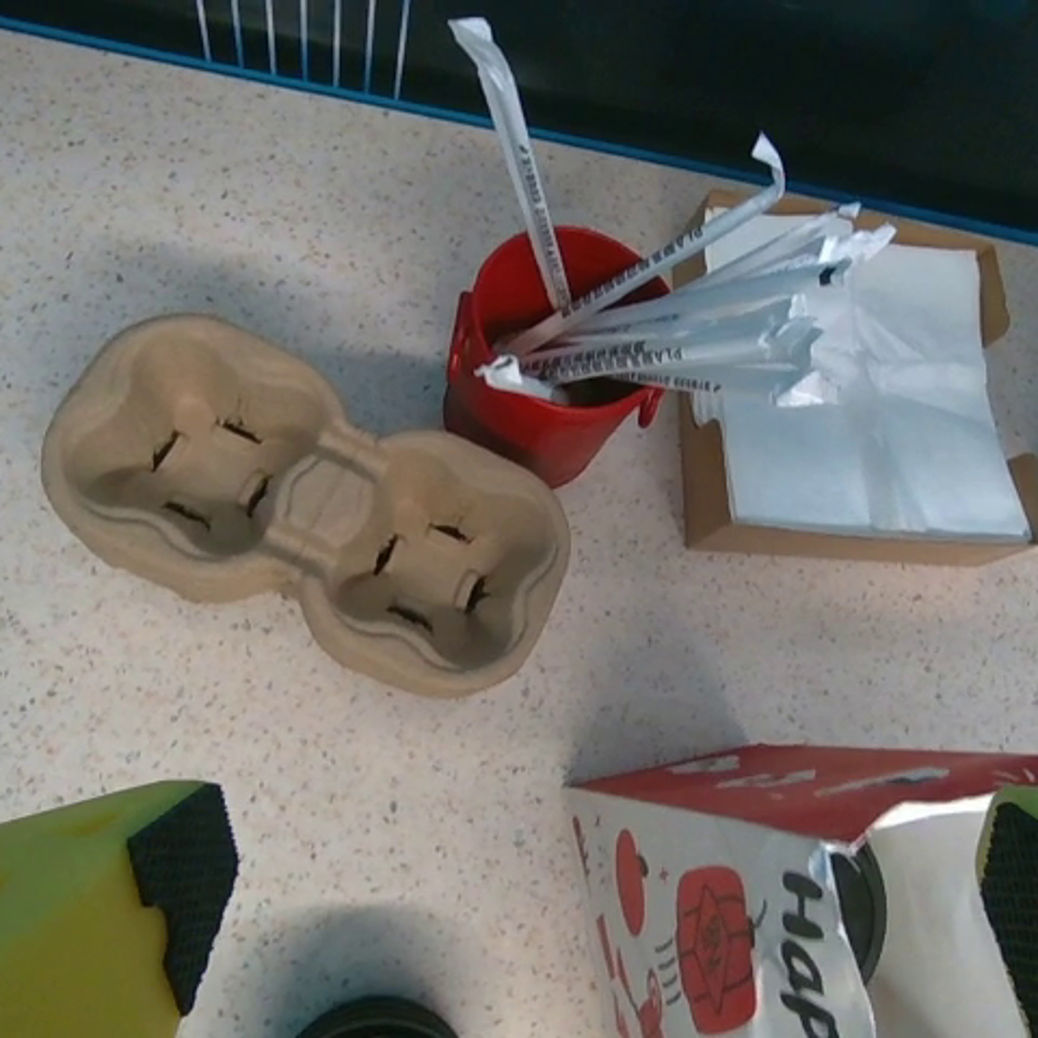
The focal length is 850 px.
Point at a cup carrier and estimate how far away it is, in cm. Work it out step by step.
Position in the image: (310, 509)
Opposite edges: (67, 393), (544, 628)
Span in pixels = sqrt((544 - 67)**2 + (628 - 393)**2) = 532 px
Actual span ~ 21.5 cm
Depth = focal length * actual span / span in pixels = 850 * 21.5 / 532 = 34.4 cm
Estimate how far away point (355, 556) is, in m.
0.368
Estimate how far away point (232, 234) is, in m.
0.462
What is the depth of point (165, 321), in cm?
35.1
